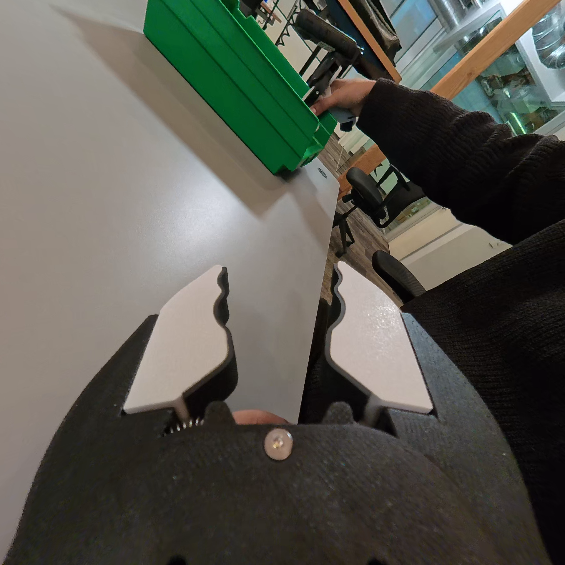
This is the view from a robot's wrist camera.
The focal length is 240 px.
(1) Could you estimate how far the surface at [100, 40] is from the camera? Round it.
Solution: 0.26 meters, roughly.
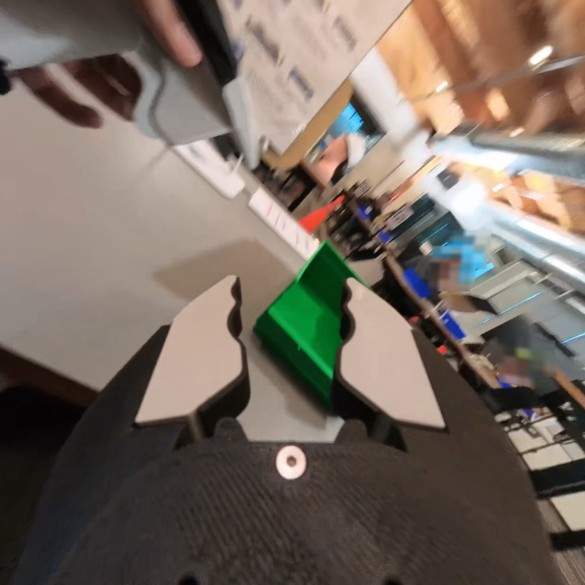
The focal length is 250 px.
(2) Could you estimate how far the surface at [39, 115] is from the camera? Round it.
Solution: 0.29 meters, roughly.
